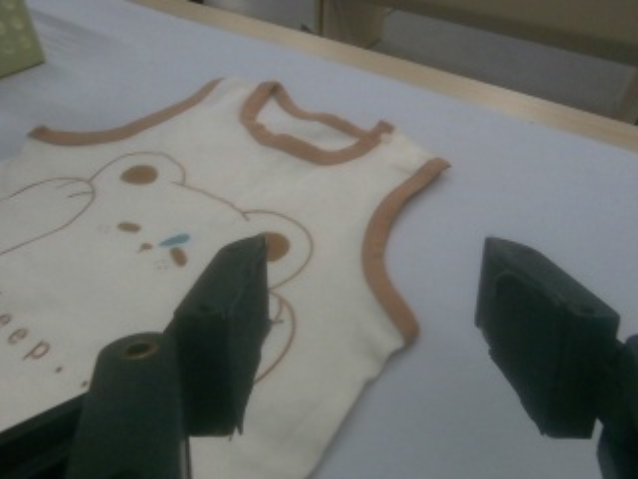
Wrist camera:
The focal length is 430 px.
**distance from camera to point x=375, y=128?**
That's 33.2 centimetres.

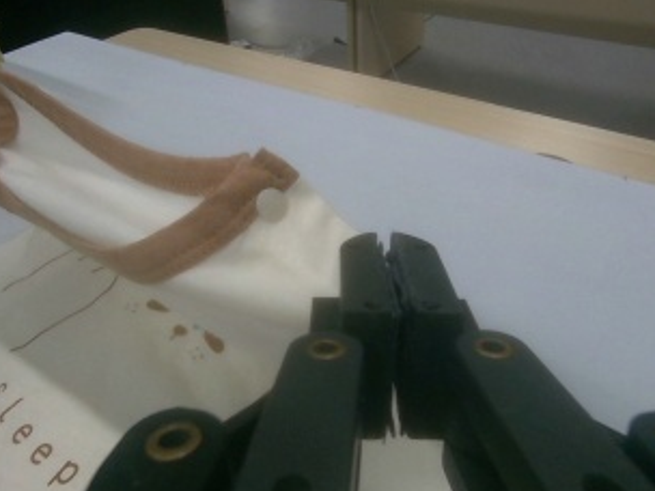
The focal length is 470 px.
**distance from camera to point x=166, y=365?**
That's 21.2 centimetres.

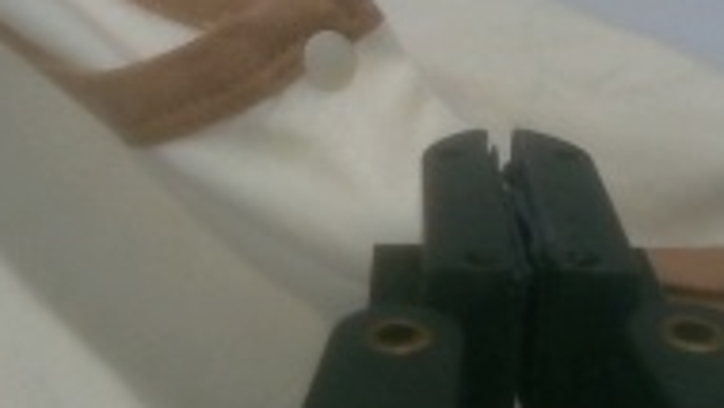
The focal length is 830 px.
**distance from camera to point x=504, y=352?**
That's 8.0 centimetres.

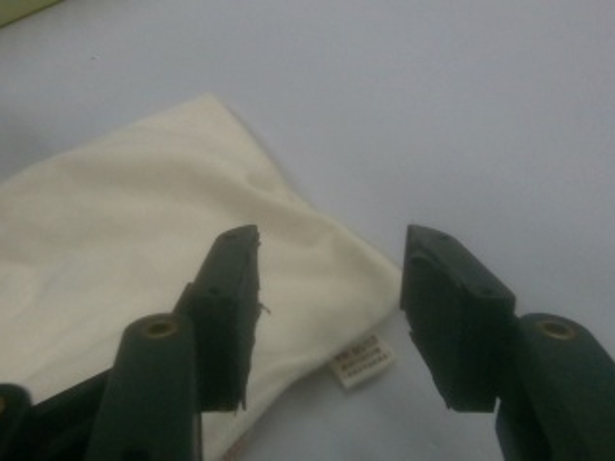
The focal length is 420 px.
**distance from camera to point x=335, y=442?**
That's 12.2 centimetres.

